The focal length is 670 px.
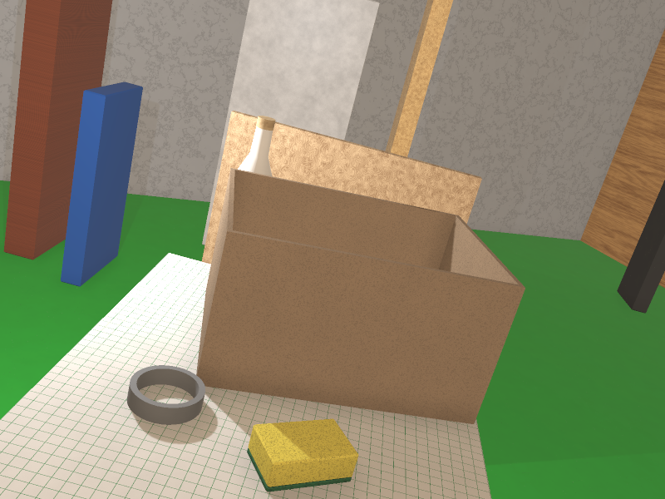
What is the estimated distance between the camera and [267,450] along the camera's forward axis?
73.9 centimetres

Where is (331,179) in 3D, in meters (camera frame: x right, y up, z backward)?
(-0.003, 0.163, -1.559)

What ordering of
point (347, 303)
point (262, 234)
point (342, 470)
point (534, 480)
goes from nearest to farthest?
point (342, 470) < point (347, 303) < point (262, 234) < point (534, 480)

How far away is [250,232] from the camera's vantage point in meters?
1.13

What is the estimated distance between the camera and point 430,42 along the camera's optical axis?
2.37 m

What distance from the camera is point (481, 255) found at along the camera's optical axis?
40.68 inches

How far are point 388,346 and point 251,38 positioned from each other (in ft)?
6.75

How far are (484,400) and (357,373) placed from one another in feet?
4.96

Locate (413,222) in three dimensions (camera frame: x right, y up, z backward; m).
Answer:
(0.140, 0.047, -1.160)

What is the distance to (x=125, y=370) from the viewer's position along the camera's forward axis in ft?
2.88

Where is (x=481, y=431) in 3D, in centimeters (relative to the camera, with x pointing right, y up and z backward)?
(46.9, -57.1, -211.6)

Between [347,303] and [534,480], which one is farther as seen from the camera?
[534,480]

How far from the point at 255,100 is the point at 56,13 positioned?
2.749 ft

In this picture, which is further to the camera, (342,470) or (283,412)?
(283,412)

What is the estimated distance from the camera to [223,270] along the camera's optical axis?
83.4cm

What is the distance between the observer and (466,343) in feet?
3.01

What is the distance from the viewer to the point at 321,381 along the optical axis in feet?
2.99

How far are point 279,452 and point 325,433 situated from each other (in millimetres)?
72

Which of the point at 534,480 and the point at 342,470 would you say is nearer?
the point at 342,470

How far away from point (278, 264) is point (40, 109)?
175.2cm

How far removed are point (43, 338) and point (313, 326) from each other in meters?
1.40

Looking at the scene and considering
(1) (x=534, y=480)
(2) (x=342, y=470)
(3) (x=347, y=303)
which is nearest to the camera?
(2) (x=342, y=470)

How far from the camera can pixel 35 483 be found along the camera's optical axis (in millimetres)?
663
